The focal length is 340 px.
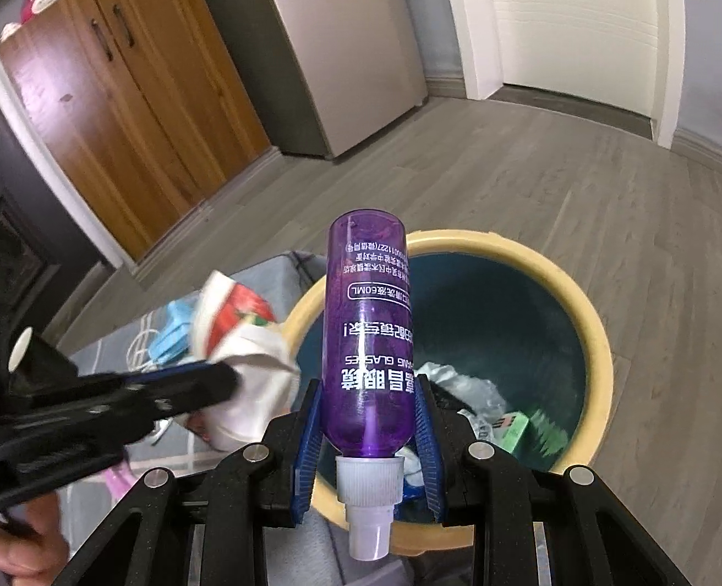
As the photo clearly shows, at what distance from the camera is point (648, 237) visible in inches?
20.74

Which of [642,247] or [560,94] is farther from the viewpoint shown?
[560,94]

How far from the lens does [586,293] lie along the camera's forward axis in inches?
19.72

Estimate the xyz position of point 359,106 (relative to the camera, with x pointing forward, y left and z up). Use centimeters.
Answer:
(95.9, 0.9, 58.9)

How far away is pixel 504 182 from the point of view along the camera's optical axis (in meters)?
0.748

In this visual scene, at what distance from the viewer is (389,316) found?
0.109m

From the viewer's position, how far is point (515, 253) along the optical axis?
264mm

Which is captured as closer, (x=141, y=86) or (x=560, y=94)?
(x=141, y=86)

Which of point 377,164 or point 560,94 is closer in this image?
point 377,164

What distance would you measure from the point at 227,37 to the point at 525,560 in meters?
1.210

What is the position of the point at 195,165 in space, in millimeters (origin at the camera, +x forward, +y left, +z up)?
(876, 496, 385)

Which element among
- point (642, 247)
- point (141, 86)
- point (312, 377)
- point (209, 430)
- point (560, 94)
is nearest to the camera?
point (209, 430)

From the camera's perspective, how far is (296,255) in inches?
16.56

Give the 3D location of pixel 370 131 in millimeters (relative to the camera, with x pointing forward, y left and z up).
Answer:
(1027, -27, 531)

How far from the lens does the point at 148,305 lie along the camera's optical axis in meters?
0.842

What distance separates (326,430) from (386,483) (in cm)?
2.5

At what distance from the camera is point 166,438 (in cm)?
28.3

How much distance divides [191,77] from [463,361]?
99.5 cm

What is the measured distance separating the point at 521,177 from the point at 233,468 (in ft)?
2.832

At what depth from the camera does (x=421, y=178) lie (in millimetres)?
839

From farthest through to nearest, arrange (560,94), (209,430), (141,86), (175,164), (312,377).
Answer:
(560,94), (175,164), (141,86), (312,377), (209,430)

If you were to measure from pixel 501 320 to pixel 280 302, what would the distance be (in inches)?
9.02

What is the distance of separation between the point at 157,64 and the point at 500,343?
3.377ft
